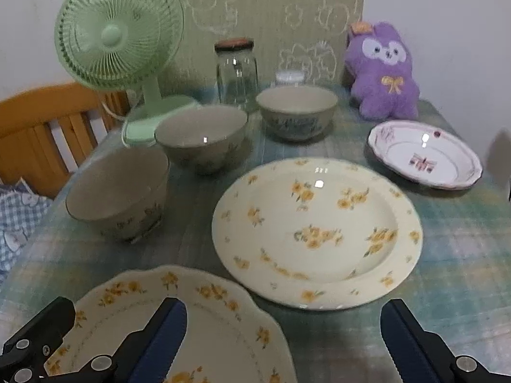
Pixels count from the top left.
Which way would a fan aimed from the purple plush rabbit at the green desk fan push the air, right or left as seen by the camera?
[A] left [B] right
A
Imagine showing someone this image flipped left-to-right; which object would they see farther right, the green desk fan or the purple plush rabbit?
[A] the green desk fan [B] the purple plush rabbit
A
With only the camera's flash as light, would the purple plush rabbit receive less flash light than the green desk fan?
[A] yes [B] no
A
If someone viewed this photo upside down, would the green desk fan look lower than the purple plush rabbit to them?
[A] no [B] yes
B
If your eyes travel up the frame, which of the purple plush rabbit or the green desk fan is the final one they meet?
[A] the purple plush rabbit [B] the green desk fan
B
